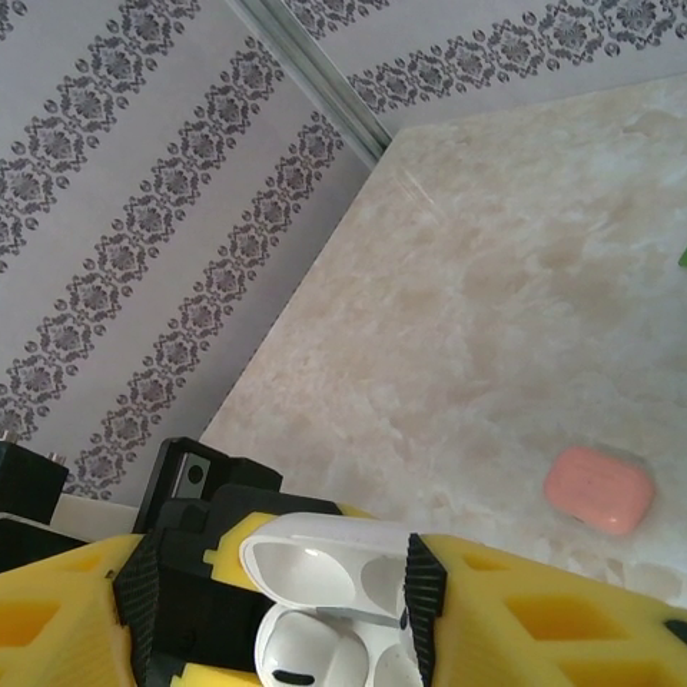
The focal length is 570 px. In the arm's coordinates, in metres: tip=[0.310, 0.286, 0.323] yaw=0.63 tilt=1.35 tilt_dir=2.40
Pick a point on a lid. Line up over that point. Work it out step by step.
Lid: at (322, 550)
Where the gripper would land: (381, 612)
Error right in the picture ≈ -0.006 m
Error up in the picture ≈ 0.012 m
Picture right, in the arm's axes = (cos(yaw), sin(yaw)) = (cos(0.63), sin(0.63)) = (0.808, 0.589)
Picture up, in the arm's axes = (-sin(yaw), cos(yaw)) = (-0.589, 0.808)
Move = error right · picture right + error up · picture up = -0.006 · (0.808, 0.589) + 0.012 · (-0.589, 0.808) = (-0.012, 0.006) m
New position = tip + move = (0.310, 0.286) + (-0.012, 0.006) = (0.298, 0.292) m
Length of the move = √((-0.012)² + 0.006²) = 0.013 m
Lined up to begin with (within 0.02 m)? 0.013 < 0.02, so yes
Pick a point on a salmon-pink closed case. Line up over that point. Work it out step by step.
Salmon-pink closed case: at (597, 488)
Where the gripper would land: (381, 612)
Error right in the picture ≈ 0.006 m
Error up in the picture ≈ 0.149 m
Picture right, in the arm's axes = (cos(yaw), sin(yaw)) = (cos(0.63), sin(0.63)) = (0.808, 0.589)
Picture up, in the arm's axes = (-sin(yaw), cos(yaw)) = (-0.589, 0.808)
Move = error right · picture right + error up · picture up = 0.006 · (0.808, 0.589) + 0.149 · (-0.589, 0.808) = (-0.083, 0.124) m
New position = tip + move = (0.310, 0.286) + (-0.083, 0.124) = (0.227, 0.410) m
Length of the move = √((-0.083)² + 0.124²) = 0.149 m
Lined up to begin with (within 0.02 m)? 0.149 ≥ 0.02, so no
